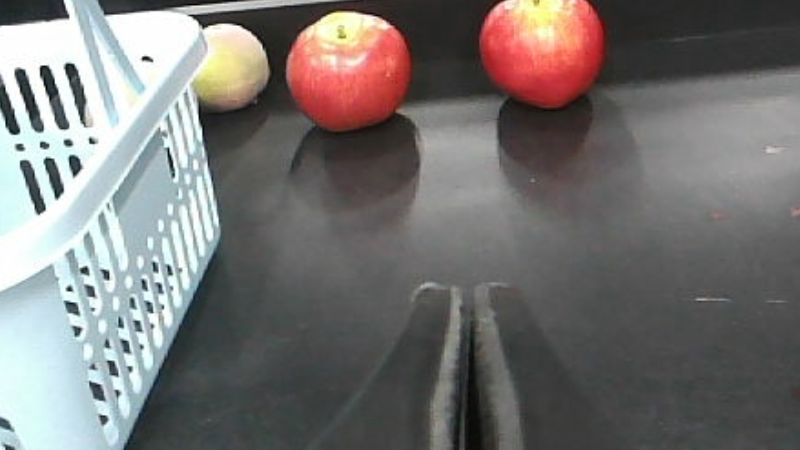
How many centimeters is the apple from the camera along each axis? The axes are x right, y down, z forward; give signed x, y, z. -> (-9.0, -4.5, 68.4)
